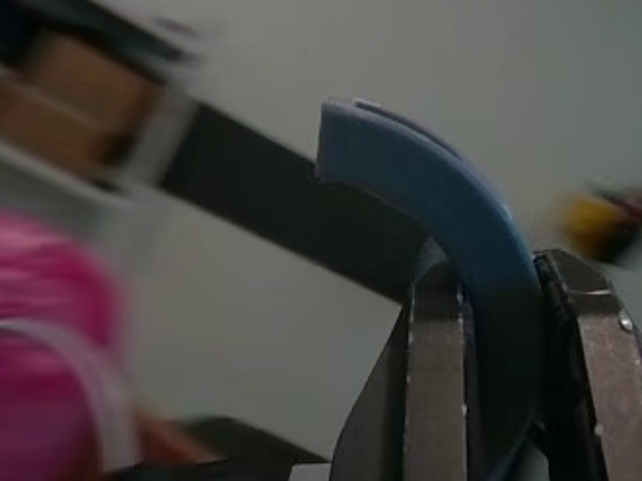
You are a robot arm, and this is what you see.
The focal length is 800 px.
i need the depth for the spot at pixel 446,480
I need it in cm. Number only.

6.9

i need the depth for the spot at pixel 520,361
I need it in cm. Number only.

9.4

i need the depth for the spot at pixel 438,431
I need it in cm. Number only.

7.3

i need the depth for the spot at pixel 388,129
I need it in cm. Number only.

9.3

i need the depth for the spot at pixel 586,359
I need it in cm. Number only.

7.6

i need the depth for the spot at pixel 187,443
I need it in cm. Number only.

37.5

